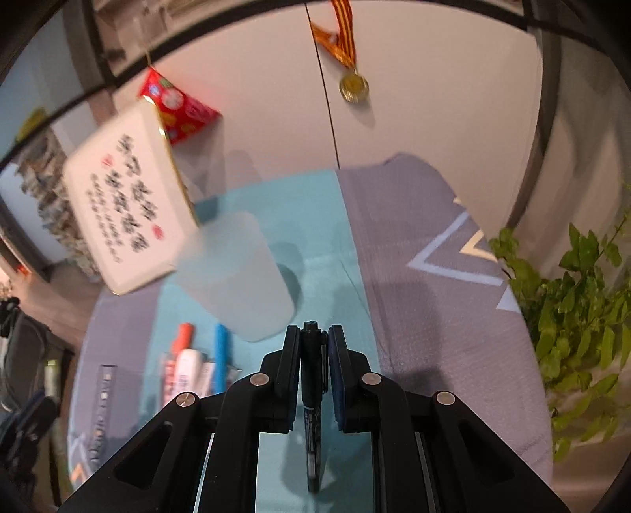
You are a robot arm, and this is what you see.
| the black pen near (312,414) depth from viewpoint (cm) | 11.9 |
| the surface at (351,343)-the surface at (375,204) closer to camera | surface at (351,343) |
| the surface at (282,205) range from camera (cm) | 33.7 |
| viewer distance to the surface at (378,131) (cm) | 45.5 |
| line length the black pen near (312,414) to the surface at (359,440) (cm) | 6.5 |
